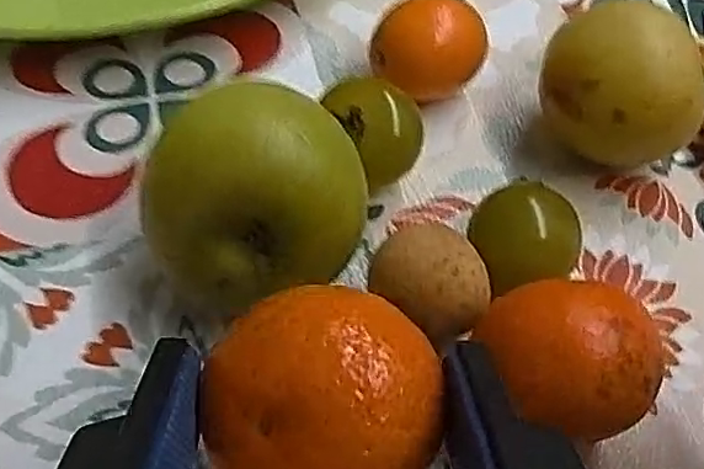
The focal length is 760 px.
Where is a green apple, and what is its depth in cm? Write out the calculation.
Position in the image: (256, 190)
Edge pixels: (142, 227), (358, 155)
Apparent span = sqrt((358 - 142)**2 + (227 - 155)**2) = 228 px
Real span ~ 4.6 cm
Depth = focal length * real span / apparent span = 760 * 4.6 / 228 = 15.3 cm
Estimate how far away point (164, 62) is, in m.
0.222
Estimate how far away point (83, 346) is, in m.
0.161
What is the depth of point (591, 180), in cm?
21.2
